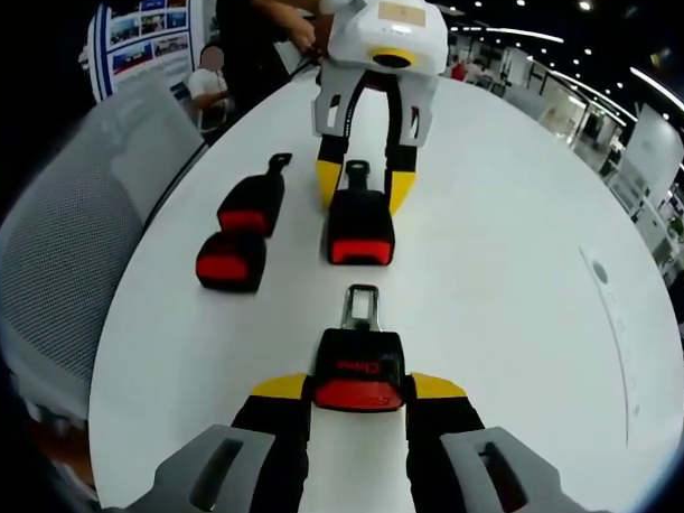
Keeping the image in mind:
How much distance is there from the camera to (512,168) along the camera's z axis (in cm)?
32.4

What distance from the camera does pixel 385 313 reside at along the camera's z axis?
6.51 inches

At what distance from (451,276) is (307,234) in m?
0.13

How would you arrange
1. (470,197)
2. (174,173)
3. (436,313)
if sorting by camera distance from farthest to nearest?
(174,173) → (470,197) → (436,313)

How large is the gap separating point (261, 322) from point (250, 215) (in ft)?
0.29

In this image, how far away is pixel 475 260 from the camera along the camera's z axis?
19.5cm

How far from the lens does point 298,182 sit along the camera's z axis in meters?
0.26

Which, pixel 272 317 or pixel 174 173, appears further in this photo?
pixel 174 173

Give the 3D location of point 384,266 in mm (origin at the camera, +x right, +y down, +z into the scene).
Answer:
(34, 8, 190)

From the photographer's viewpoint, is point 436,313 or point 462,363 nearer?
point 462,363

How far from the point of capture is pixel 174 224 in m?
0.22

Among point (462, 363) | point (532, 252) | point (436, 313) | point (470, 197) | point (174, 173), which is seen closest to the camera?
point (462, 363)

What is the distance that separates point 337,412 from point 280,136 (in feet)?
1.26

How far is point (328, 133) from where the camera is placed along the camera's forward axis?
0.579ft

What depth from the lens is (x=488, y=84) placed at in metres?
3.08

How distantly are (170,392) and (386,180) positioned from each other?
0.25 m

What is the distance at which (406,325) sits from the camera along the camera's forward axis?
159 mm

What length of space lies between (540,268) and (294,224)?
0.26 meters

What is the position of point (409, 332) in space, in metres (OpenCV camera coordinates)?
(0.047, 0.053, 0.156)

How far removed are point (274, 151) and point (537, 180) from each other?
461mm

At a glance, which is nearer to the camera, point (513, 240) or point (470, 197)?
point (513, 240)

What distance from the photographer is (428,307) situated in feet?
0.55

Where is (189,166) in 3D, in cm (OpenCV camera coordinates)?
(-25.0, -14.7, 31.0)
